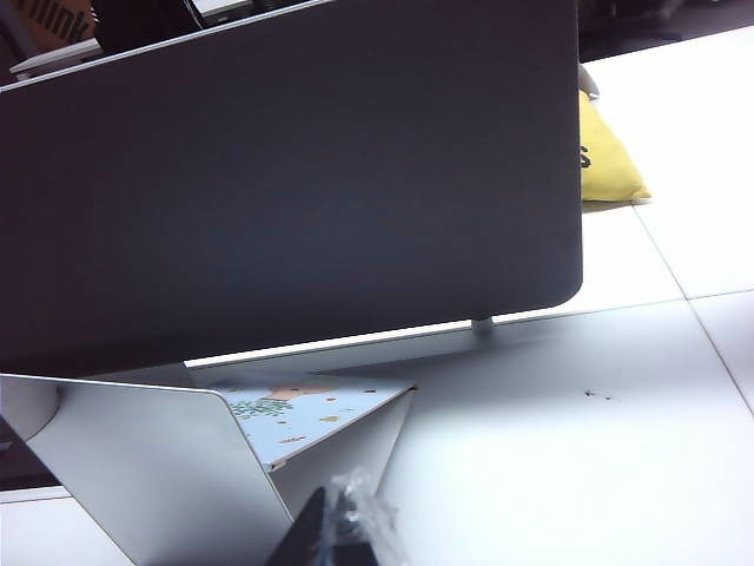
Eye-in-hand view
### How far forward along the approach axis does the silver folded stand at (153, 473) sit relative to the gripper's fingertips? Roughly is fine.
6 in from the fingertips.

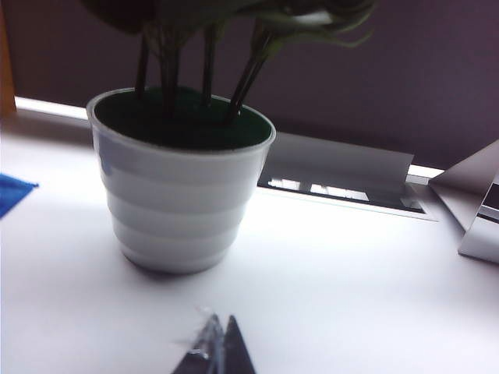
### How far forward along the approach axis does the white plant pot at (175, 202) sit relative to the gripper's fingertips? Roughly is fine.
7 in from the fingertips.

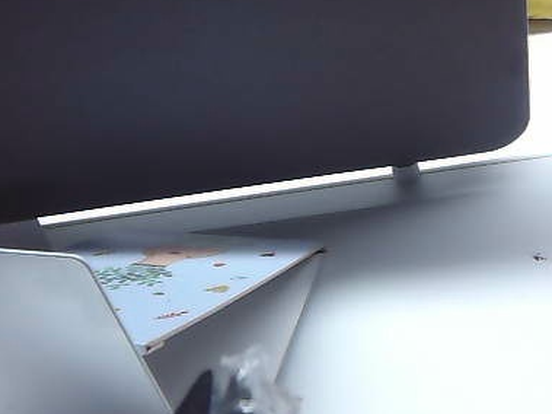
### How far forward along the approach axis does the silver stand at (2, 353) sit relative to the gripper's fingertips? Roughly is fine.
6 in from the fingertips.

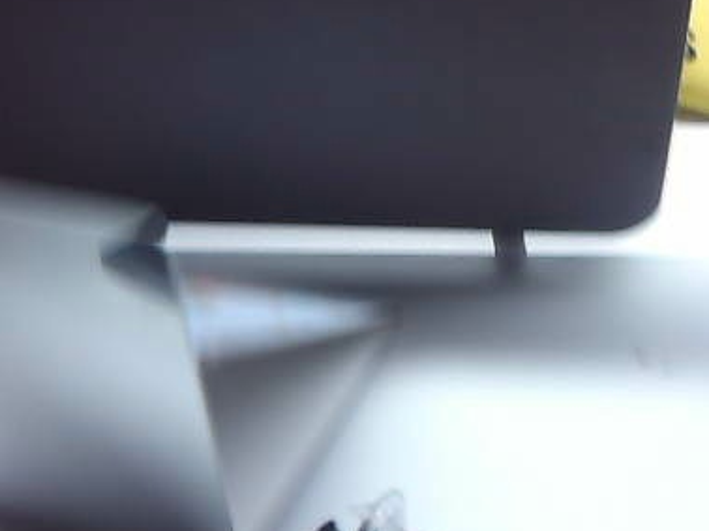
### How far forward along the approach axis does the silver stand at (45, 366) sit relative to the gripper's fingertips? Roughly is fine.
8 in from the fingertips.

